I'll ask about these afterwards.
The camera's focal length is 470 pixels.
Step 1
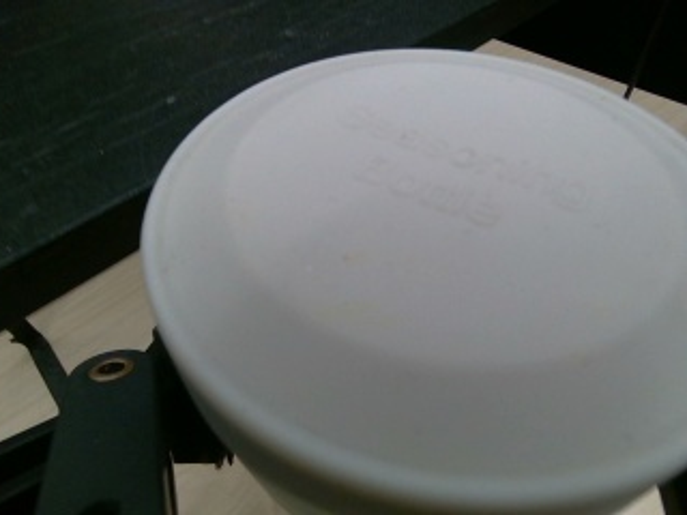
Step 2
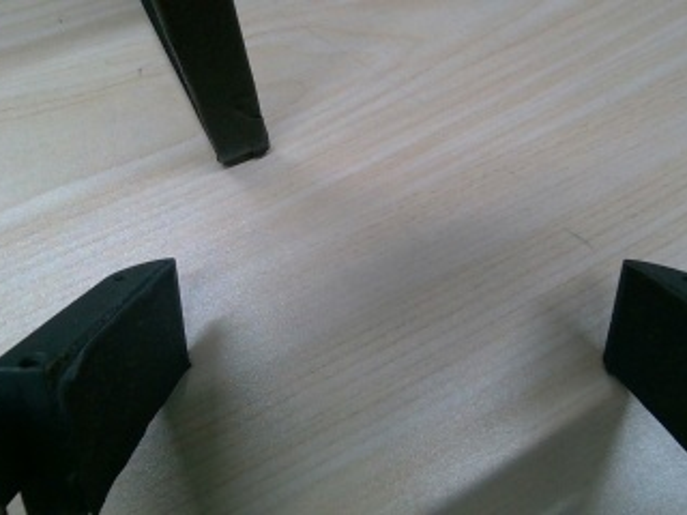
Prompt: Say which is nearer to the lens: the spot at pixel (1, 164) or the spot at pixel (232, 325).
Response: The spot at pixel (232, 325).

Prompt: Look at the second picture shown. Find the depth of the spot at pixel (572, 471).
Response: 4 inches.

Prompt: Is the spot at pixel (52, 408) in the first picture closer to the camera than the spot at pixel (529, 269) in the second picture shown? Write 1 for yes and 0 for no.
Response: 0

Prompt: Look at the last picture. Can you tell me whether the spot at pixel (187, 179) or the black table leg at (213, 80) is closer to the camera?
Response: The black table leg at (213, 80).

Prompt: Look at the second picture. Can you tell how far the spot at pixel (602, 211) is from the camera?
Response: 6 inches.

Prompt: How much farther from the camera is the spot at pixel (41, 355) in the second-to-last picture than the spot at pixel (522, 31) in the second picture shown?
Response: 6 inches.

